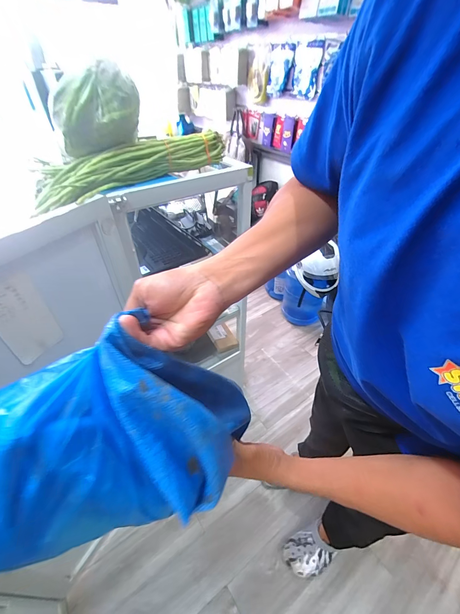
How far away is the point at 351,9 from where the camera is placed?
1.06m

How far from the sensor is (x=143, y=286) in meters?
0.28

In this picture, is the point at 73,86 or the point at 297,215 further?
the point at 73,86

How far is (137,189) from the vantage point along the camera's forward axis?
0.59 meters

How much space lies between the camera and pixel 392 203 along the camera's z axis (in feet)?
0.65

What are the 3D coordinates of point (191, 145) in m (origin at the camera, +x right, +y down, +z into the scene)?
(-0.092, -0.391, 0.654)

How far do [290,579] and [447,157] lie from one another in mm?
1225

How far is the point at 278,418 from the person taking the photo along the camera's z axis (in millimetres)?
1309

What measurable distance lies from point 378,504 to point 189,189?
68.6 cm

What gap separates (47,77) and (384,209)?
3.356ft

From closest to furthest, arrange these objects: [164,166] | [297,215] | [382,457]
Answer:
[297,215]
[382,457]
[164,166]

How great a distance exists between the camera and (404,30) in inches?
6.49

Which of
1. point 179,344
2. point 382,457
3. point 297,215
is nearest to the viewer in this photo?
point 179,344

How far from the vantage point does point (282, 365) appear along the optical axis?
1.53 metres

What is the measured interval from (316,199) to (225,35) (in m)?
1.98

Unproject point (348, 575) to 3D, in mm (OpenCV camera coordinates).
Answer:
(391, 883, 889)

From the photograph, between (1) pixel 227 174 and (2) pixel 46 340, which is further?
(1) pixel 227 174

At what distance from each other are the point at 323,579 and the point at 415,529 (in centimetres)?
85.0

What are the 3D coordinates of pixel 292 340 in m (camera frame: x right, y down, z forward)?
(0.383, 0.206, 1.646)

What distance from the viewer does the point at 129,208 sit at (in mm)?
595

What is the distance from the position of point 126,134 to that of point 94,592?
1273 millimetres

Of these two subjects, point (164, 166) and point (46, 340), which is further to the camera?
point (164, 166)

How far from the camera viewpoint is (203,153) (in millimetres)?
682
